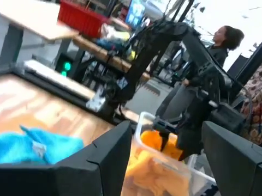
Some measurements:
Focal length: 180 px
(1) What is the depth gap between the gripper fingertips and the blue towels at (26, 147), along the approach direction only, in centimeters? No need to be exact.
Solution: 14
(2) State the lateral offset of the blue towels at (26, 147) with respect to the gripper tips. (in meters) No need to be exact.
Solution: left: 0.21
